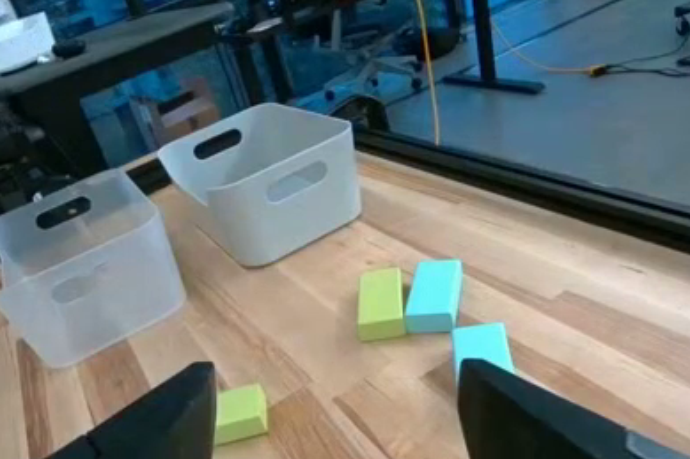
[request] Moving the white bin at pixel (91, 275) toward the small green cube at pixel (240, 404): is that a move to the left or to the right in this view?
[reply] Right
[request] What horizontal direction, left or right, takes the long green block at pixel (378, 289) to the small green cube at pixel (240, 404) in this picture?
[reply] Left
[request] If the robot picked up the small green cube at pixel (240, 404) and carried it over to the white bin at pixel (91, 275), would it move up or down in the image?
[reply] Up
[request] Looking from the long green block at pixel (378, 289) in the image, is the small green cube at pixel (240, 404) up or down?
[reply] Down
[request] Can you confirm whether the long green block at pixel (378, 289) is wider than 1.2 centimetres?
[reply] Yes
